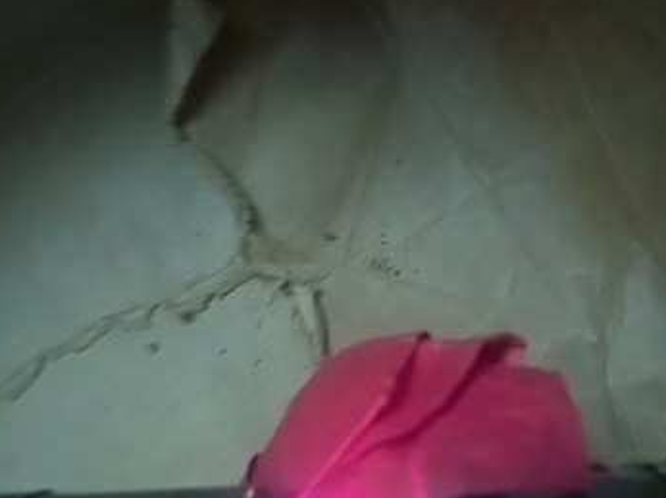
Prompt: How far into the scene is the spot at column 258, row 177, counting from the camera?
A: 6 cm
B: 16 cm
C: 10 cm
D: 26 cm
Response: B

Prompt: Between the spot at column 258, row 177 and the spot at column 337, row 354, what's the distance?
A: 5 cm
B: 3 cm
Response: A

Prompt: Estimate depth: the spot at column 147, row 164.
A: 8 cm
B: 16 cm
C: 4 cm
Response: B

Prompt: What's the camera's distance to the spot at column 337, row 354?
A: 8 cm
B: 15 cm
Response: B

